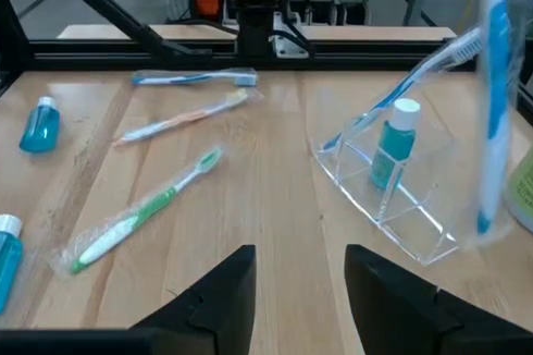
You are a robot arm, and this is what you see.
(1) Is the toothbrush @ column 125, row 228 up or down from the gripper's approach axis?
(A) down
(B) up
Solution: A
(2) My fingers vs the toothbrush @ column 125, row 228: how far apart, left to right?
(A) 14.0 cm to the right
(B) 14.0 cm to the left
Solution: B
